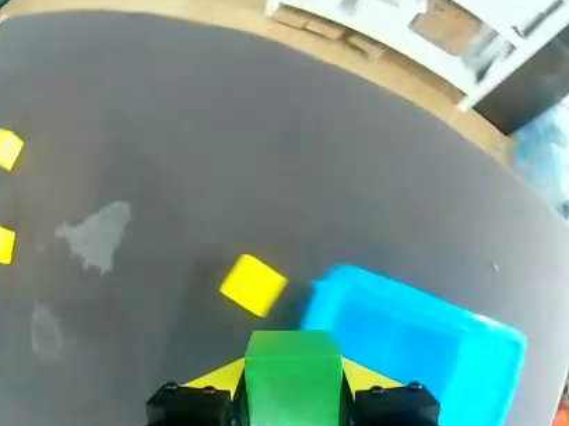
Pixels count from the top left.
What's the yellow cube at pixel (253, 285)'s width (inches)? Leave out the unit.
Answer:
1.3
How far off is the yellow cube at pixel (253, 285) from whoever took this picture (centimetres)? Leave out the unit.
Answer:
18.2
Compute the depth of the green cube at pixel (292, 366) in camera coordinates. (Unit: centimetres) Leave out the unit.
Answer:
9.4
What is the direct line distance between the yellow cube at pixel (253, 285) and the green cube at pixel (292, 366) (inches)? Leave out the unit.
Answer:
3.7
